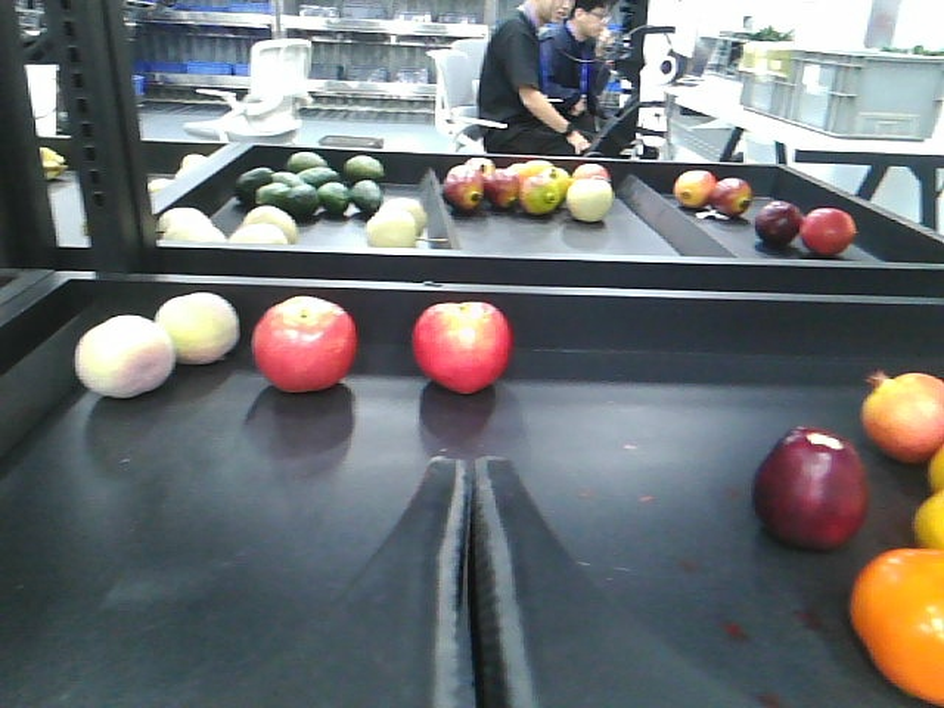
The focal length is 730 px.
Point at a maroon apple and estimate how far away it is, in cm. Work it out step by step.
Position in the image: (810, 488)
Edge pixels: (804, 549), (818, 428)
Size in the image = sqrt((818 - 804)^2 + (549 - 428)^2) = 122 px
Physical size ≈ 8.7 cm
Depth = focal length * physical size / size in the image = 730 * 8.7 / 122 = 52.1 cm
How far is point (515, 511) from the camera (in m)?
0.098
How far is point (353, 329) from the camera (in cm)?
73.3
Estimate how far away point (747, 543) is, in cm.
54.5
